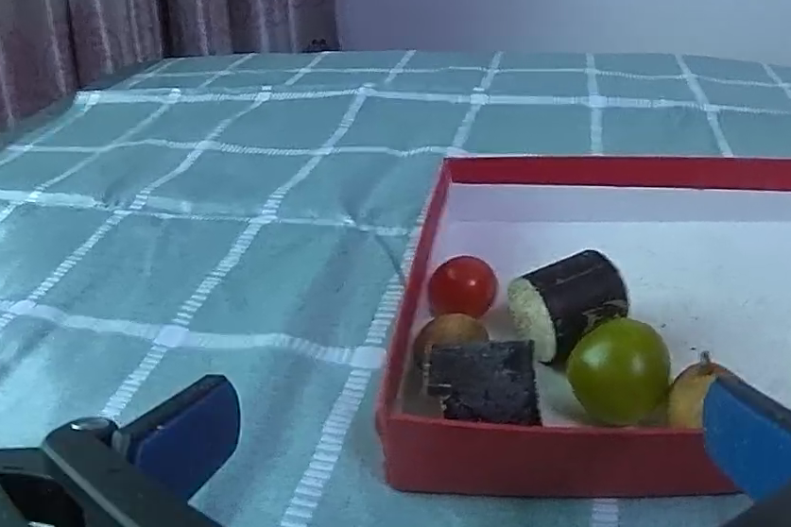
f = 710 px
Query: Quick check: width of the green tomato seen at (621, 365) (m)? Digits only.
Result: 0.032
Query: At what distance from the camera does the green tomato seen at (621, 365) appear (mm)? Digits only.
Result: 210
